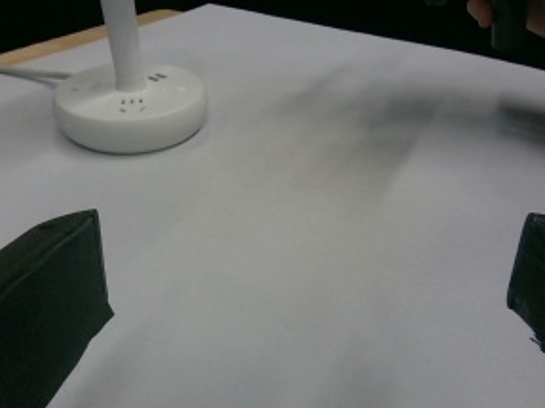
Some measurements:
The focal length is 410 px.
<question>distance from camera to point x=2, y=365? I need it in mm. Format: JSON</question>
<answer>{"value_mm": 61}</answer>
<question>Point x=299, y=80 is how far from point x=300, y=76? I need it in mm. Format: JSON</question>
<answer>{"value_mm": 12}</answer>
<question>Point x=209, y=12 — depth? I need it in mm. Format: JSON</question>
<answer>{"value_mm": 637}</answer>
<question>If I'm looking through this camera, how far away is point x=299, y=80? I need it in mm. Format: JSON</question>
<answer>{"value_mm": 432}</answer>
<question>For point x=422, y=54 and point x=513, y=370, which is farther from the camera? Format: JSON</question>
<answer>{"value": "point x=422, y=54"}</answer>
<question>Depth-wise, which is further back, point x=40, y=12 or point x=300, y=76? Format: JSON</question>
<answer>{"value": "point x=40, y=12"}</answer>
<question>Please give distance of point x=209, y=12 from point x=40, y=12. I need it in mm. Format: JSON</question>
<answer>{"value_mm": 744}</answer>
